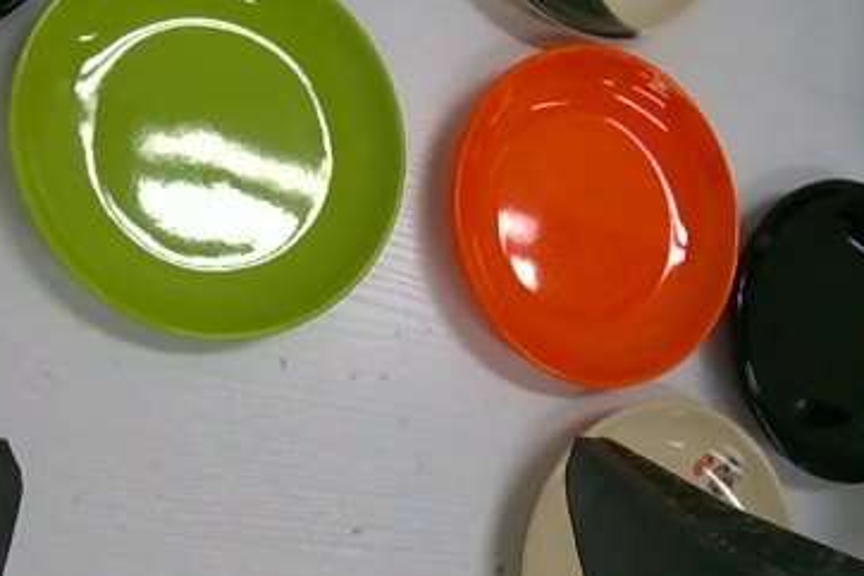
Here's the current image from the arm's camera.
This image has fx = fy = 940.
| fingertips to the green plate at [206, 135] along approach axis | 20.8 cm |
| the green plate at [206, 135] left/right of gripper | Left |
